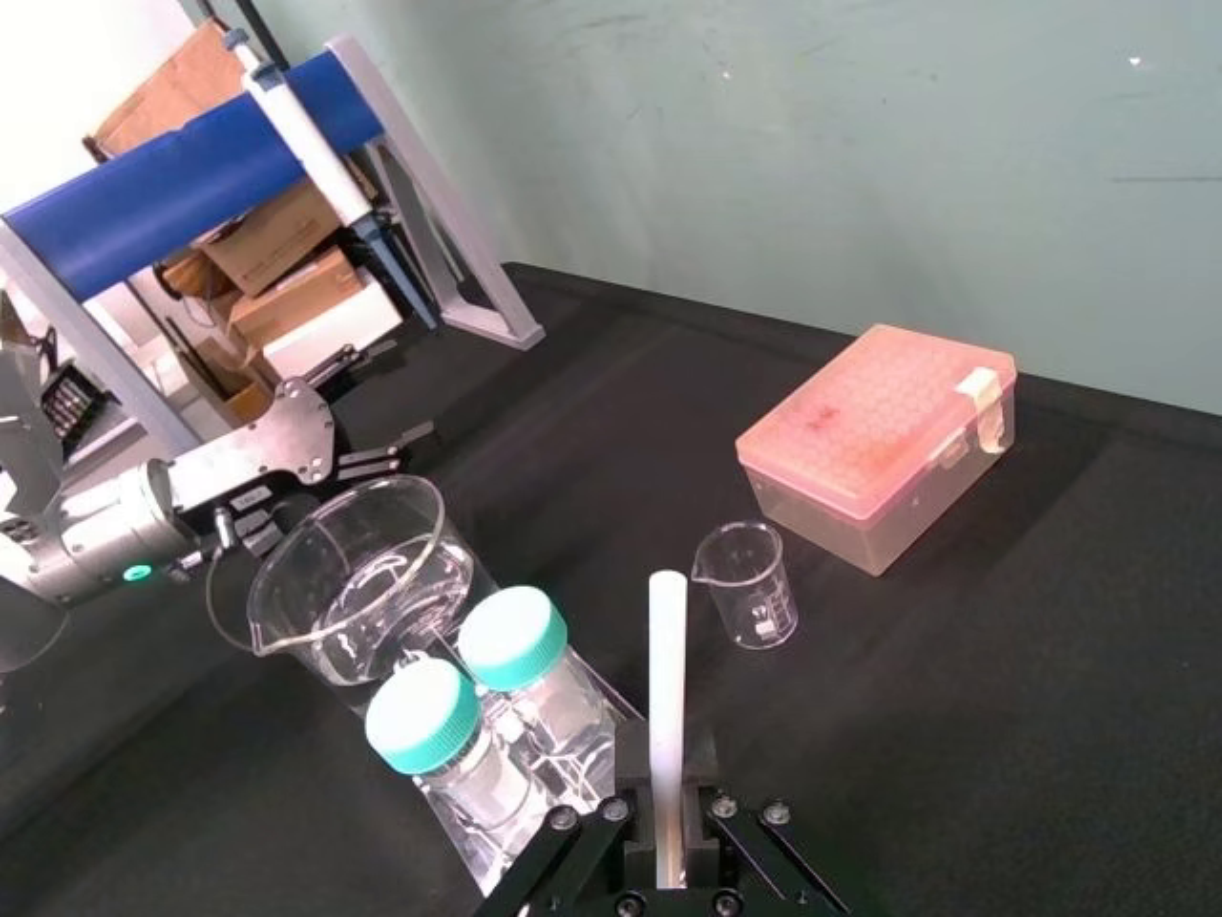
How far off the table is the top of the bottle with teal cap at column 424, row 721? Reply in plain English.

The top of the bottle with teal cap at column 424, row 721 is 12.5 centimeters above the table.

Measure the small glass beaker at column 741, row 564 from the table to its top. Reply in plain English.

The small glass beaker at column 741, row 564 rises 4.9 centimeters from the table.

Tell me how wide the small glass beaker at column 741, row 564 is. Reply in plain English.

The width of the small glass beaker at column 741, row 564 is 3.2 centimeters.

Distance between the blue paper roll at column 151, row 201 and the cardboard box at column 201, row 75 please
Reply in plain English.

A straight line from the blue paper roll at column 151, row 201 to the cardboard box at column 201, row 75 would be 131.5 centimeters long.

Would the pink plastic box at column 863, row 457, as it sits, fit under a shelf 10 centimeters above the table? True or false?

true

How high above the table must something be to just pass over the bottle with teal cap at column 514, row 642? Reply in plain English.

Measured up from the table, the highest point of the bottle with teal cap at column 514, row 642 is at 12.5 centimeters.

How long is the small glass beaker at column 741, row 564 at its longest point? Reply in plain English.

Taking its longest dimension, the small glass beaker at column 741, row 564 measures about 6.0 centimeters.

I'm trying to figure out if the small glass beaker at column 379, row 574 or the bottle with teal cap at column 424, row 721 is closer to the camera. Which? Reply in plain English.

Between the small glass beaker at column 379, row 574 and the bottle with teal cap at column 424, row 721, the one more in the foreground is the bottle with teal cap.

